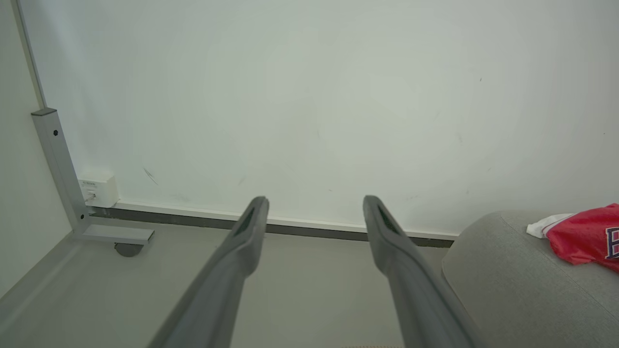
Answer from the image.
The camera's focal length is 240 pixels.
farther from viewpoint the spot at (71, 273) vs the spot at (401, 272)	the spot at (71, 273)
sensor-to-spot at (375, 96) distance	62 centimeters
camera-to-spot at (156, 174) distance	69 centimeters
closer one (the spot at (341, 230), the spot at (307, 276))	the spot at (307, 276)
